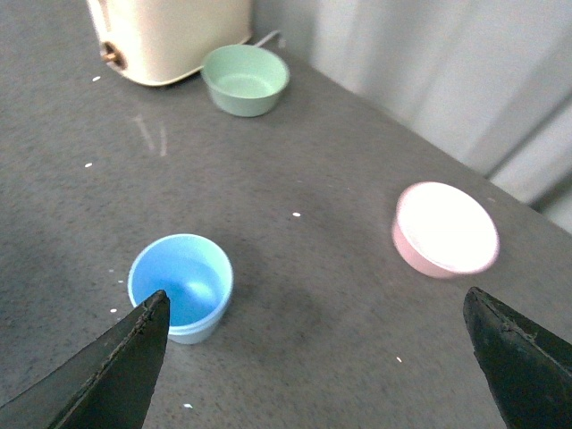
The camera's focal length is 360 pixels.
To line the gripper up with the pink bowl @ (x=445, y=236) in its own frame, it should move 7.7 inches to the right and 7.0 inches down.
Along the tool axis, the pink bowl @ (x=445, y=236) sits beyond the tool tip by 12.1 inches.
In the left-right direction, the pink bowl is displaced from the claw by 7.7 inches to the right.
